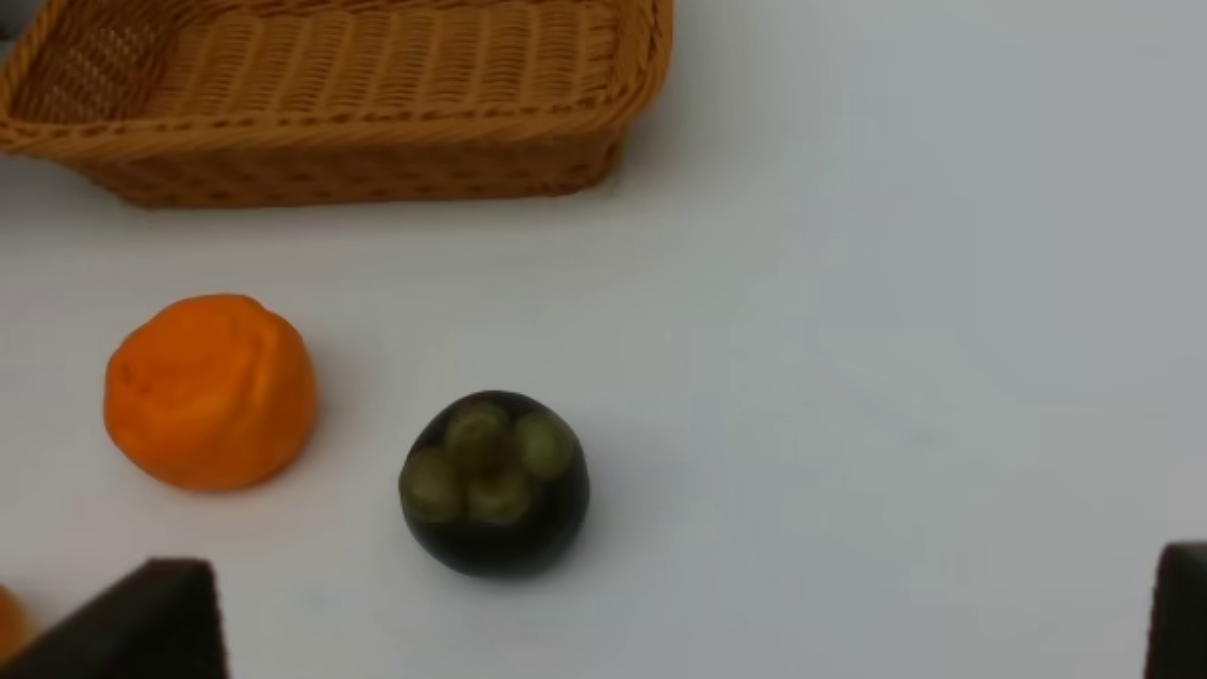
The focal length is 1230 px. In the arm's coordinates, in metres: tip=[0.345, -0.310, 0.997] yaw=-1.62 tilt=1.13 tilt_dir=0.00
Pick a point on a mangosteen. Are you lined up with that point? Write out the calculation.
Mangosteen: pixel (496, 484)
Going straight down, the gripper lands: below the picture
Gap right in the picture ≈ -0.063 m
Gap up in the picture ≈ 0.156 m
Picture right, in the arm's axes = (cos(yaw), sin(yaw)) = (cos(-1.62), sin(-1.62)) = (-0.049, -0.999)
Picture up, in the arm's axes = (-sin(yaw), cos(yaw)) = (0.999, -0.049)
Move = gap right × picture right + gap up × picture up = -0.063 × (-0.049, -0.999) + 0.156 × (0.999, -0.049) = (0.159, 0.055) m
Target = tip + move = (0.345, -0.310) + (0.159, 0.055) = (0.504, -0.255) m
Distance to move = √(0.159² + 0.055²) = 0.168 m
Lined up (within 0.02 m)? 0.168 ≥ 0.02, so no
